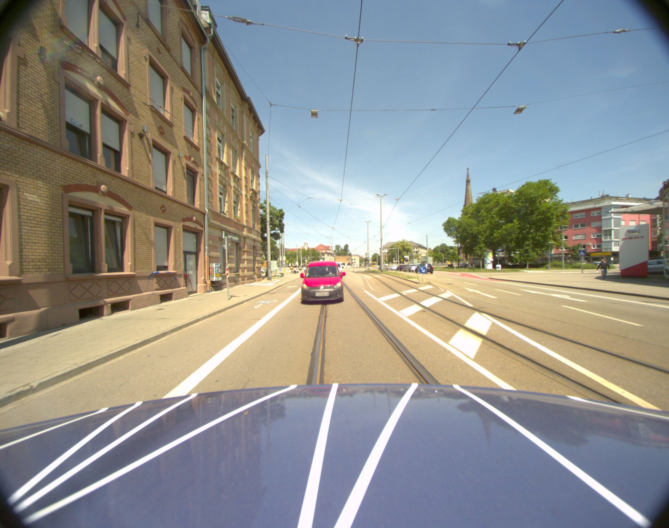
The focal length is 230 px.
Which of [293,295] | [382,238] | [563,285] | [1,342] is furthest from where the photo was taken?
[382,238]

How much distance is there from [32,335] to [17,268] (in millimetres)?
1557

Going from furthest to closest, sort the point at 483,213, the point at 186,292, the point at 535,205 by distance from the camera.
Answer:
1. the point at 483,213
2. the point at 535,205
3. the point at 186,292

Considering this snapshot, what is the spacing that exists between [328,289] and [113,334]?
246 inches

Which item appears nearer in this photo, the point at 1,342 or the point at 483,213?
the point at 1,342

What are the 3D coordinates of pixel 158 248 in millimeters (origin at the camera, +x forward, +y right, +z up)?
(9862, -7440, 767)

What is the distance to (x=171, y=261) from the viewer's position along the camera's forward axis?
10377mm

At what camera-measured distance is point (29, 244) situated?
5.47 metres

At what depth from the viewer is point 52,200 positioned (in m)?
5.92

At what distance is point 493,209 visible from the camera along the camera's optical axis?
201 feet

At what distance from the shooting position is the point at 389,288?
15.7 metres

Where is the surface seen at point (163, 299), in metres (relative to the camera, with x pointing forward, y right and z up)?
(10.20, -7.49, -1.44)

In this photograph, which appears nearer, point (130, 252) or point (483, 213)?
point (130, 252)

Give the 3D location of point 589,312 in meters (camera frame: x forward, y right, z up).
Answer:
(7.31, 7.89, -1.42)

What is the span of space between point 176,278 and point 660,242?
33.6m

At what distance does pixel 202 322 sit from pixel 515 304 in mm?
10913

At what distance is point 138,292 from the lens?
8.54 meters

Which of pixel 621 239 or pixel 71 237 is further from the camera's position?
pixel 621 239

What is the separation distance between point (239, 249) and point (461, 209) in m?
75.9

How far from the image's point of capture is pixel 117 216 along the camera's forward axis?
25.4 feet

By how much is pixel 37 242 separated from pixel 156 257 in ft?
13.7

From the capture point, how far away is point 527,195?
48.1m

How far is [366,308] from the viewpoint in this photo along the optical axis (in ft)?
28.7
